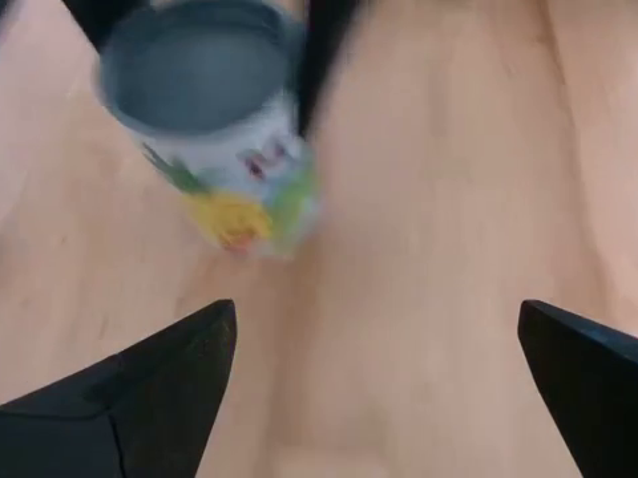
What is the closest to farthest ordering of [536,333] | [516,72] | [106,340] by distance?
1. [536,333]
2. [106,340]
3. [516,72]

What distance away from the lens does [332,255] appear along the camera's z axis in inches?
7.72

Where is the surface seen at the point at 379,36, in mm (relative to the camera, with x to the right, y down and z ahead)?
(36, -121, 256)

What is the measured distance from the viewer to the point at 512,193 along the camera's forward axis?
205mm

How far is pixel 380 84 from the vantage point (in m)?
0.239

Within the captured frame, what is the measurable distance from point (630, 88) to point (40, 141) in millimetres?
321

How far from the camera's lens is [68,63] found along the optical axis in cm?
26.0

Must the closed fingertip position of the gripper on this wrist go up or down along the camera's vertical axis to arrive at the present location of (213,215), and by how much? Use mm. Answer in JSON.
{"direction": "up", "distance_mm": 28}

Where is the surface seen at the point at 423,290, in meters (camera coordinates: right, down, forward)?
(0.046, 0.022, 0.186)

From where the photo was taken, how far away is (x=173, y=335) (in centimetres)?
8.4

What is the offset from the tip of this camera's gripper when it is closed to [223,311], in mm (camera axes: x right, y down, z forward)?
(-38, -3, -9)

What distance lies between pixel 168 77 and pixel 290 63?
41 mm

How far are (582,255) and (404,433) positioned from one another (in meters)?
0.113

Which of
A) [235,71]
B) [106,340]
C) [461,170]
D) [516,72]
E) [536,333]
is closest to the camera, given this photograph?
[536,333]

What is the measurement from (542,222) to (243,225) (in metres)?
0.137

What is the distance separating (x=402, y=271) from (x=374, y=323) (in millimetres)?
27

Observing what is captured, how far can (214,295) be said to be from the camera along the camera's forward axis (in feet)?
0.627

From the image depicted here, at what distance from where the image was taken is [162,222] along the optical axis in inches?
8.22

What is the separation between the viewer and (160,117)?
139 mm

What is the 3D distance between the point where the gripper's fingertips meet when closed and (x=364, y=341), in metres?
0.074

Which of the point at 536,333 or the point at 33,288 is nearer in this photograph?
the point at 536,333

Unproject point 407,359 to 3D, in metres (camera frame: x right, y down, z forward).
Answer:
(0.036, 0.049, 0.174)

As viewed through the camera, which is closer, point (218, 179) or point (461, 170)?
point (218, 179)

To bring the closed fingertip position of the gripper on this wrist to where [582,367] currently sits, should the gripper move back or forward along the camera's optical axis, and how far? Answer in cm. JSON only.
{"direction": "back", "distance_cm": 2.8}

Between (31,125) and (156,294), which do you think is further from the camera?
(31,125)

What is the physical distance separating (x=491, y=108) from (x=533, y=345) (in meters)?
0.167

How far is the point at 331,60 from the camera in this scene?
13.5 cm
